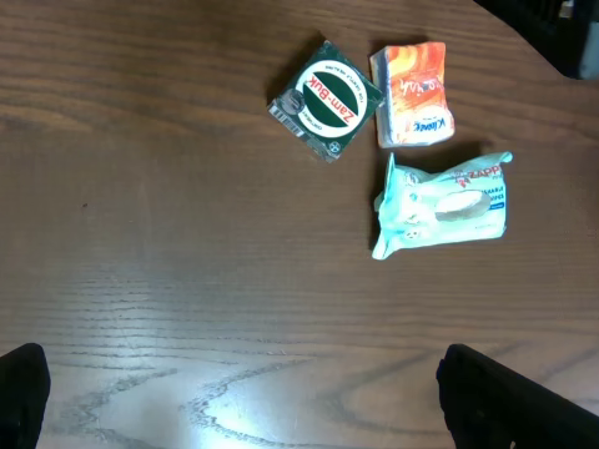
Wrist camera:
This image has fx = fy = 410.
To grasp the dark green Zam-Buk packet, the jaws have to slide right.
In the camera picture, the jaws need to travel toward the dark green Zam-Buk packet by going up.
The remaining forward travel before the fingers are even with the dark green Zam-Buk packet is 23.7 cm.
